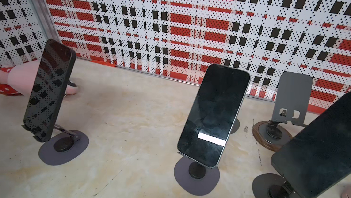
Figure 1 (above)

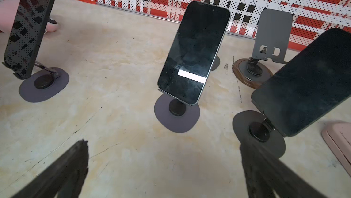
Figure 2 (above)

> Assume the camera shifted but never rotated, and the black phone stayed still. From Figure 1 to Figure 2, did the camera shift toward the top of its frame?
no
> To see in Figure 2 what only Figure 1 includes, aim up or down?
up
